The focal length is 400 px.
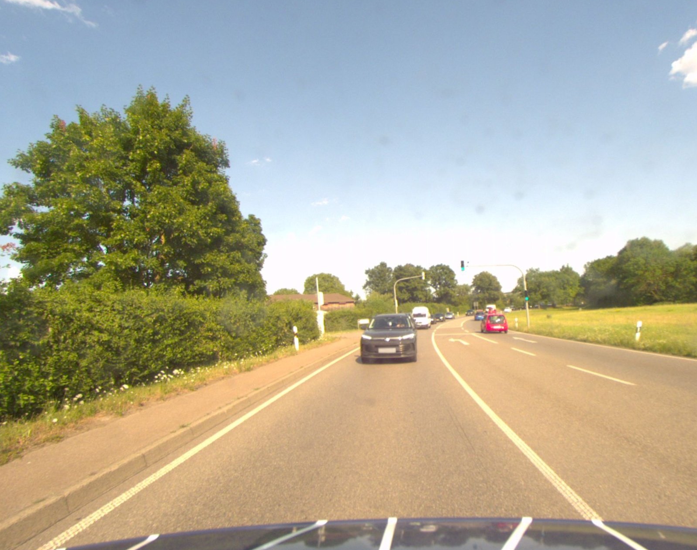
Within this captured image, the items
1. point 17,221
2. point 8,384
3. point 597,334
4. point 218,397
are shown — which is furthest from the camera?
point 597,334

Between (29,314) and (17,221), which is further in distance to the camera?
(17,221)

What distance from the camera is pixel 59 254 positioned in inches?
655

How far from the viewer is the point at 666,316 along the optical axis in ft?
77.1

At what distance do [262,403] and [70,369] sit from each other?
3.23m

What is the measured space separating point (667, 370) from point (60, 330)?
1319 centimetres

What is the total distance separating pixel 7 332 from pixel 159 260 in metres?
11.2

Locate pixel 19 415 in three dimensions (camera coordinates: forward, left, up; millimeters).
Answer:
(5903, 4503, -1983)

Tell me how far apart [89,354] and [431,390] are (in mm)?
6711

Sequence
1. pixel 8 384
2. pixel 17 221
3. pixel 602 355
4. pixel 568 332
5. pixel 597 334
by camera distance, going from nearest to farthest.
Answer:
pixel 8 384, pixel 602 355, pixel 17 221, pixel 597 334, pixel 568 332

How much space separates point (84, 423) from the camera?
6136 millimetres

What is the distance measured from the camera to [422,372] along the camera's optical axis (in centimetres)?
1105

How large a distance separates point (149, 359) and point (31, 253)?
9315 mm

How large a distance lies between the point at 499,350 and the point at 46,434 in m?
14.8

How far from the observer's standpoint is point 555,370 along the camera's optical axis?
10.1 m

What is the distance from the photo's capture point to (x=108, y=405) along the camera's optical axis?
7.51 meters

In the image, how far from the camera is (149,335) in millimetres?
9048

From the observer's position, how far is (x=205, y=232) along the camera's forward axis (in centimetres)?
1573

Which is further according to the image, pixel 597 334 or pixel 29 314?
pixel 597 334

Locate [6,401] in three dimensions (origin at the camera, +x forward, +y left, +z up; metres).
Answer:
(6.03, 4.74, -1.81)

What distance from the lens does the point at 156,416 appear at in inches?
269

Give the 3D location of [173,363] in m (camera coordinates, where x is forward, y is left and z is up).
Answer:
(9.87, 4.09, -2.15)

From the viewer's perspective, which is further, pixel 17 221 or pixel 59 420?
pixel 17 221
